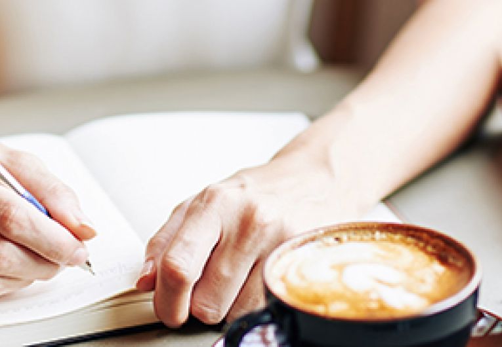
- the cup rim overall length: 9 cm.
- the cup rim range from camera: 52 cm.
